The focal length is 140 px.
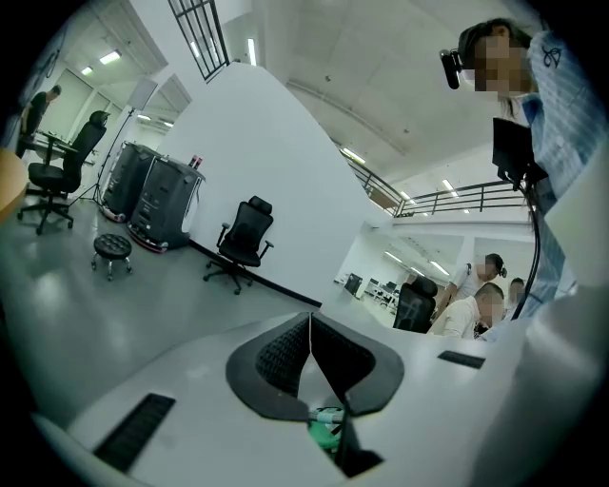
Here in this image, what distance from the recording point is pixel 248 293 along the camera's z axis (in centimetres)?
172.0

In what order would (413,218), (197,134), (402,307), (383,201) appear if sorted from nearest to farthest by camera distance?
(402,307) < (197,134) < (413,218) < (383,201)

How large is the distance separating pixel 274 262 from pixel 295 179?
1307 millimetres

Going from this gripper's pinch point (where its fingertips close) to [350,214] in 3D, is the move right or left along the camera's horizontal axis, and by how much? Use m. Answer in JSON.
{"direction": "right", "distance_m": 0.726}

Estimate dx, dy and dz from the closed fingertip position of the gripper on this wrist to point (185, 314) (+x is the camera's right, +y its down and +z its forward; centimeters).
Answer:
(-94.6, 49.7, 74.0)

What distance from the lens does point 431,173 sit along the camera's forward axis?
3929mm

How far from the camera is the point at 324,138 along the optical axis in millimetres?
2080

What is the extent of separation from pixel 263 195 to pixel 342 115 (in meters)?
5.373

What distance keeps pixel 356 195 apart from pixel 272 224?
4.774ft

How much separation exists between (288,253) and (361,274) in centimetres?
432.4

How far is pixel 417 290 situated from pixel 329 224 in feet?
5.020

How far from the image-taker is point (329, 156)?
6.987 ft

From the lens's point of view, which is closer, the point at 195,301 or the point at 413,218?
the point at 195,301

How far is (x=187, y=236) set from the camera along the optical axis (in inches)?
69.29

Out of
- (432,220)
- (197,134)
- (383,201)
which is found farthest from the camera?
(383,201)

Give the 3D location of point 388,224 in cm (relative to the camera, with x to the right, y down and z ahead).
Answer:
(262.4, -62.0, 421.8)

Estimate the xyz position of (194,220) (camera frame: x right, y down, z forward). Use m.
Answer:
(-1.699, -0.353, 1.855)

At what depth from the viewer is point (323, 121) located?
16.857 ft

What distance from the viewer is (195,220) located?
1.859 m

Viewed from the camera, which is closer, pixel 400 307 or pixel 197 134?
pixel 400 307

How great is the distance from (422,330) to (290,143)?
2.870 meters

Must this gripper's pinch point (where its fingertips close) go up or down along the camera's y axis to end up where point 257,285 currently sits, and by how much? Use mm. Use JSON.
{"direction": "down", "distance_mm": 578}

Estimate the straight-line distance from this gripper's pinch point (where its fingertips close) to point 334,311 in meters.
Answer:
2.798

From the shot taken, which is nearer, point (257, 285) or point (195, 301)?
point (195, 301)

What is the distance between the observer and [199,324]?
85.9cm

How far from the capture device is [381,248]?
567.3cm

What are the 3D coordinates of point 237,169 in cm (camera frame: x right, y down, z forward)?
(-101.6, -108.6, 186.8)
